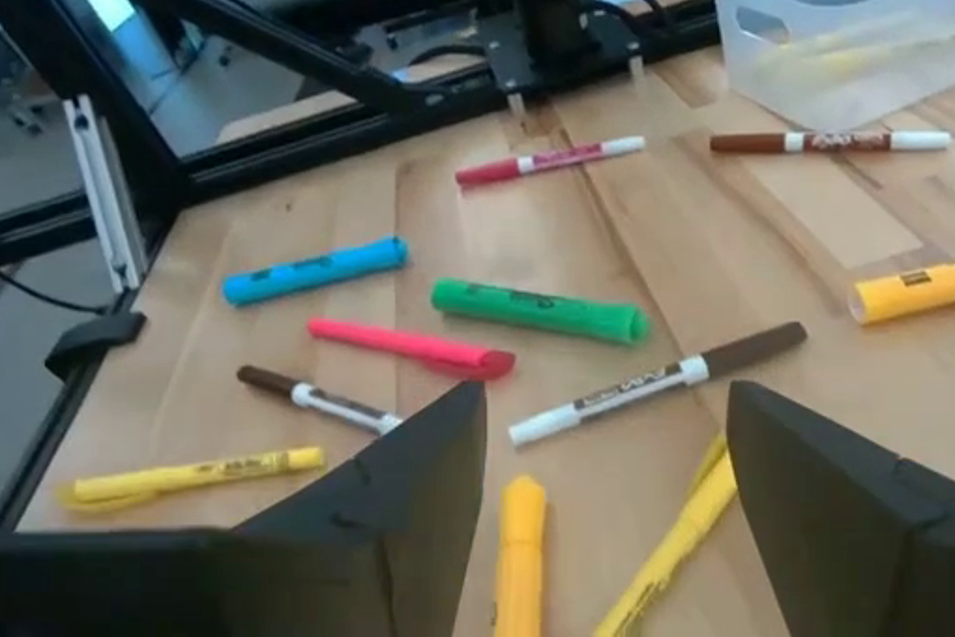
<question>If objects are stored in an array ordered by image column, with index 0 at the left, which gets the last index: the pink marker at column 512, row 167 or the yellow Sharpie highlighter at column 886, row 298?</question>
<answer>the yellow Sharpie highlighter</answer>
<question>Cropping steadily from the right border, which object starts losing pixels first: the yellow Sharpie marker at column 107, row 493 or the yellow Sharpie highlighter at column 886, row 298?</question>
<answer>the yellow Sharpie highlighter</answer>
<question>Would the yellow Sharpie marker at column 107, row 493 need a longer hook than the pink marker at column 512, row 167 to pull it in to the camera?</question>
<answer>no</answer>
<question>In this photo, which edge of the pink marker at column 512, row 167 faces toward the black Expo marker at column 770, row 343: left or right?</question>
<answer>right</answer>
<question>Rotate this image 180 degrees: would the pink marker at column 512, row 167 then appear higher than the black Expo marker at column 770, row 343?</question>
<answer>no</answer>
